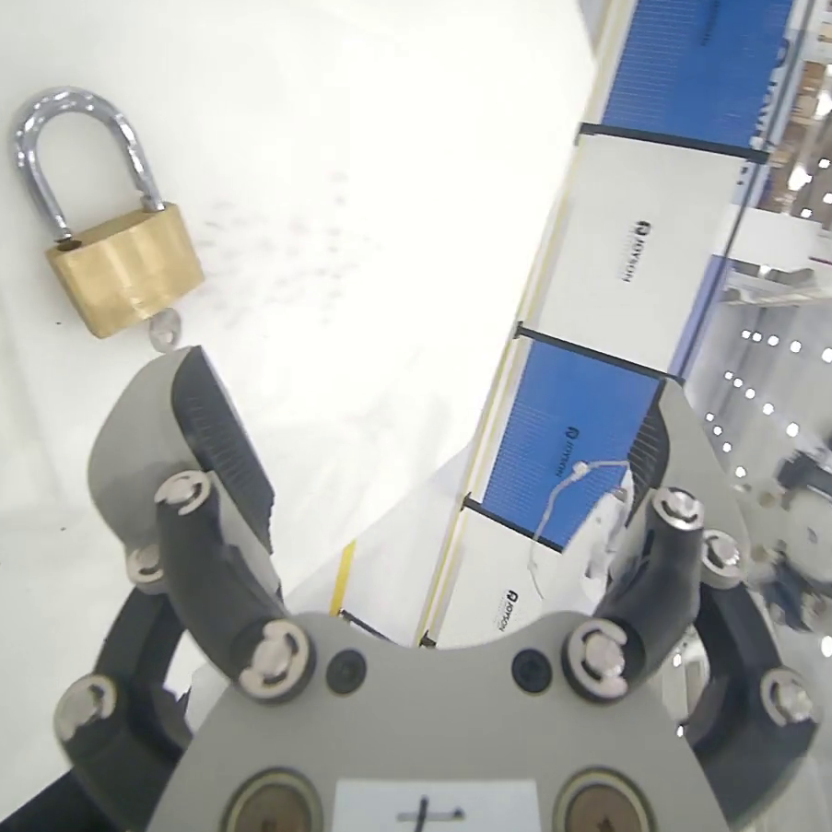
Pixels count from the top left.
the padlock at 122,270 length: 8 cm
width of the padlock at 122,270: 4 cm
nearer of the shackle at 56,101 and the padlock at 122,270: the shackle
